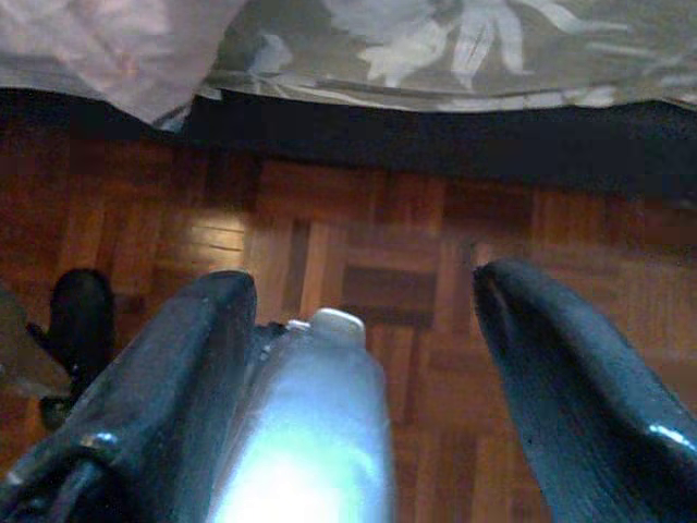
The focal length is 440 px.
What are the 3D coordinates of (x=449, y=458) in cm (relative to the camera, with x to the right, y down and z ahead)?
(13.8, 27.1, 58.8)

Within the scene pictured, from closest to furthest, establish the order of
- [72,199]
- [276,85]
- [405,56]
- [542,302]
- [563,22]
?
1. [542,302]
2. [563,22]
3. [405,56]
4. [276,85]
5. [72,199]

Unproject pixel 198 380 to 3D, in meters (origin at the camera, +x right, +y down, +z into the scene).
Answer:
(-0.022, 0.018, 0.064)

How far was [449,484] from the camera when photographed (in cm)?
58.6

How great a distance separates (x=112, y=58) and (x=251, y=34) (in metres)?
0.099

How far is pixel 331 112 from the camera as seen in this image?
0.413 m

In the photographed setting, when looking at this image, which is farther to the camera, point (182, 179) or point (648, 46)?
point (182, 179)

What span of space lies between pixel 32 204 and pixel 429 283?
56.2 cm

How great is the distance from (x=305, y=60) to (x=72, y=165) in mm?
439

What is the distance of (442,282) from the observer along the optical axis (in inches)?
23.96

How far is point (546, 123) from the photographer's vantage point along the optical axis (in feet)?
1.332

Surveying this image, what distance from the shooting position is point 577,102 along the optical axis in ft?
1.193

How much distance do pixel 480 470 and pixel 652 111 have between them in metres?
0.475

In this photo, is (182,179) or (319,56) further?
(182,179)

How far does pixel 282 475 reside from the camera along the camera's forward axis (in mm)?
130

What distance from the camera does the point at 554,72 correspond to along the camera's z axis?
0.327 metres

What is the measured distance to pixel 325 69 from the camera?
34.7 cm

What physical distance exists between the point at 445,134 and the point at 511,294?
379 millimetres

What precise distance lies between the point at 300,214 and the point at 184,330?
0.548m

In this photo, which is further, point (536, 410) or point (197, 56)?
point (197, 56)

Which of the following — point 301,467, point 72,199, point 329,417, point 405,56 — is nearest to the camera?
point 301,467

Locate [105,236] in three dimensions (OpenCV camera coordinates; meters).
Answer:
(-0.334, -0.030, 0.596)

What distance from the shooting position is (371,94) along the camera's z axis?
14.33 inches
